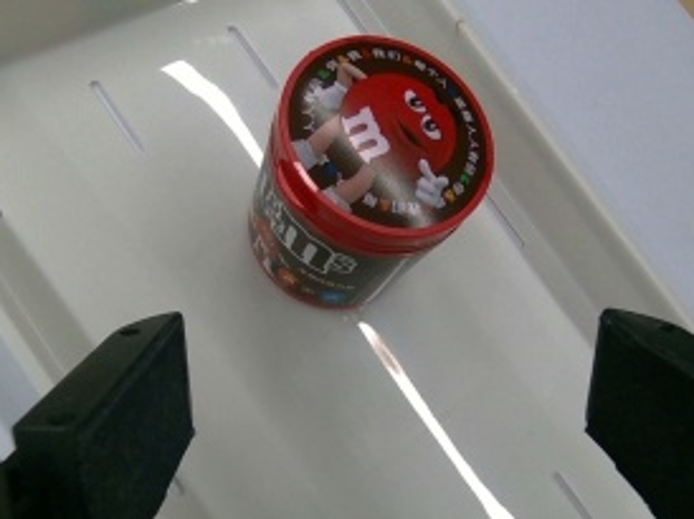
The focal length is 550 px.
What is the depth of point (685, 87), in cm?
31.1
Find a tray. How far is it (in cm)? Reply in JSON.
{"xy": [398, 479], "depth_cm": 20.6}
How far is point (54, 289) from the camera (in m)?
0.193
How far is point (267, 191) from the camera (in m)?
0.170
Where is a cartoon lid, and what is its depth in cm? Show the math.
Location: (386, 127)
Opposite edges: (283, 98), (490, 167)
Apparent size = sqrt((490 - 283)^2 + (167 - 98)^2) = 218 px
True size ≈ 6.2 cm
Distance = focal length * true size / apparent size = 550 * 6.2 / 218 = 15.6 cm
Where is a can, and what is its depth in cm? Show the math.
Location: (376, 170)
Opposite edges: (268, 149), (476, 203)
Apparent size = sqrt((476 - 268)^2 + (203 - 149)^2) = 215 px
True size ≈ 6.1 cm
Distance = focal length * true size / apparent size = 550 * 6.1 / 215 = 15.6 cm
